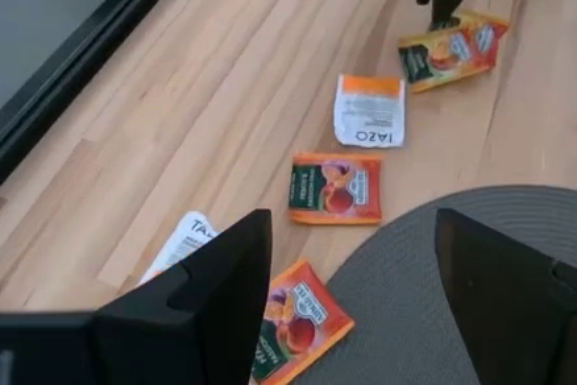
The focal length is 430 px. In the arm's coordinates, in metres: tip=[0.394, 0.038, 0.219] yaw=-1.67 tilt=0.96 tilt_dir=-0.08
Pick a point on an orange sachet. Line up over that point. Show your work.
Orange sachet: pixel (335, 179)
Going straight down, the gripper lands at: (341, 371)
Offset right in the picture ≈ -0.001 m
Offset up in the picture ≈ 0.145 m
Picture right, in the arm's axes = (cos(yaw), sin(yaw)) = (cos(-1.67), sin(-1.67)) = (-0.099, -0.995)
Picture up, in the arm's axes = (-sin(yaw), cos(yaw)) = (0.995, -0.099)
Move = offset right × picture right + offset up × picture up = -0.001 × (-0.099, -0.995) + 0.145 × (0.995, -0.099) = (0.144, -0.013) m
New position = tip + move = (0.394, 0.038) + (0.144, -0.013) = (0.538, 0.025) m
Length of the move = √(0.144² + (-0.013)²) = 0.145 m
Lined up before the move (within 0.02 m)? 0.145 ≥ 0.02, so no
